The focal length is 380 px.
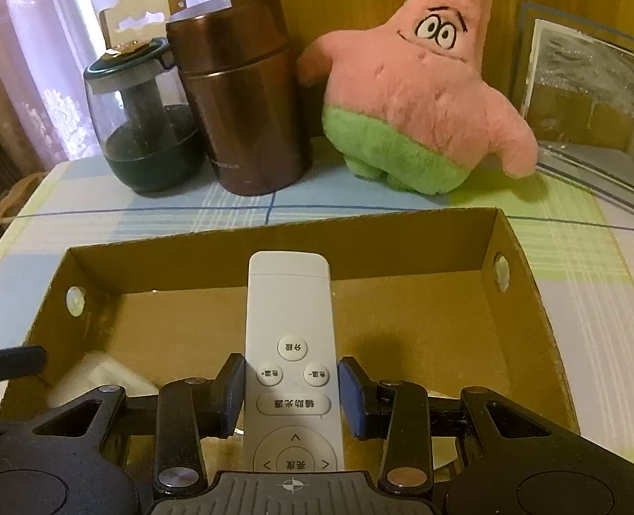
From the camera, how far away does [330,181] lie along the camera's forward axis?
390mm

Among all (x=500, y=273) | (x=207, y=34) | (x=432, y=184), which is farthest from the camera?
(x=432, y=184)

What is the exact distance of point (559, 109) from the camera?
0.323 meters

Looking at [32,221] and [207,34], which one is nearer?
[207,34]

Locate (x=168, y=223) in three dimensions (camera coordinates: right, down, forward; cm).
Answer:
(-15.0, -3.5, 37.7)

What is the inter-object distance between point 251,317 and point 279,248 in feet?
0.426

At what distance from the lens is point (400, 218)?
0.256 m

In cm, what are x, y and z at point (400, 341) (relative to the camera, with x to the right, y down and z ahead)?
(5.7, 5.6, 25.8)

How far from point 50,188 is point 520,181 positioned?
0.601 metres

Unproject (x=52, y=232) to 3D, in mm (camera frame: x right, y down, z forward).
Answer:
(-317, -34, 393)

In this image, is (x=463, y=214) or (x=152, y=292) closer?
(x=463, y=214)

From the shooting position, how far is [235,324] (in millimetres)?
281

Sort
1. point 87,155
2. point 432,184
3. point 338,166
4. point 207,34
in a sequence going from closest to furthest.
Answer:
point 207,34
point 432,184
point 338,166
point 87,155

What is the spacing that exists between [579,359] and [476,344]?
83 millimetres

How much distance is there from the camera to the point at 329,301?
157 millimetres

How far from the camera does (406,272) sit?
0.955 feet

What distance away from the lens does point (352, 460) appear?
192mm

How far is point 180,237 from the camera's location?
0.871 feet

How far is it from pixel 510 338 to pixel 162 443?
0.751 feet

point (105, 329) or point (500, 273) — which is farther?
point (105, 329)

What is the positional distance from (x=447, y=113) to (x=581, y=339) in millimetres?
201

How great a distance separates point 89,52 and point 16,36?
39.3cm

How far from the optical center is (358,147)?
333 mm
